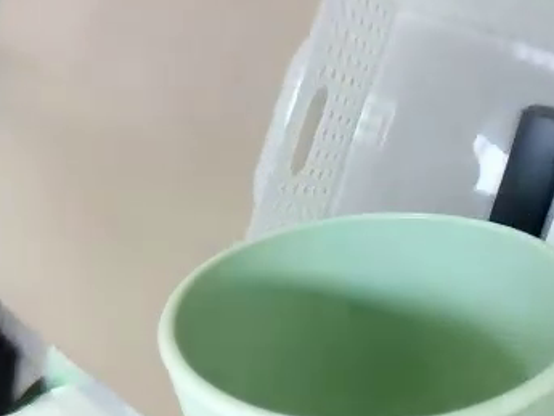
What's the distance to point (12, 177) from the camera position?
25.5 in.
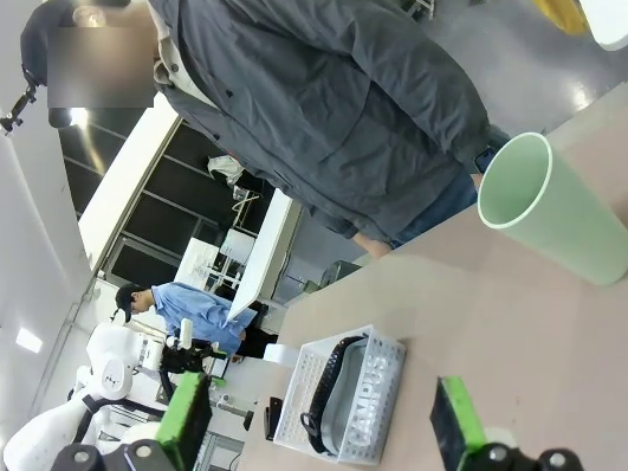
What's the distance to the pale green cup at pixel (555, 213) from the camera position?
12.0 in.
